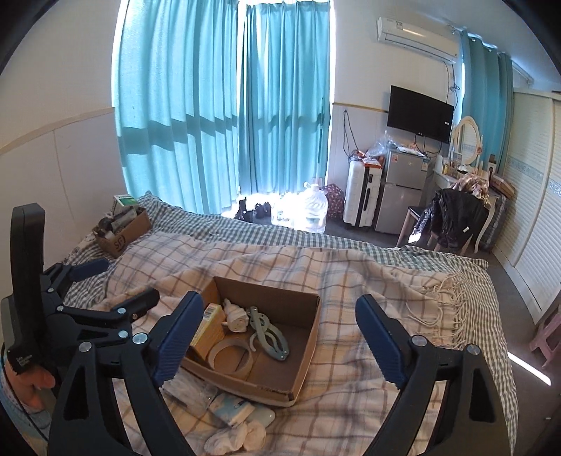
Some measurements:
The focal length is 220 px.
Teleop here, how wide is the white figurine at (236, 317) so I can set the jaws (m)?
0.045

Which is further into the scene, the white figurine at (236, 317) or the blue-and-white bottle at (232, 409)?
white figurine

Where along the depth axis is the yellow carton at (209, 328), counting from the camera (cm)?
35.3

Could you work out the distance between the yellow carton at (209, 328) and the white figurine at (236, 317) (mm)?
61

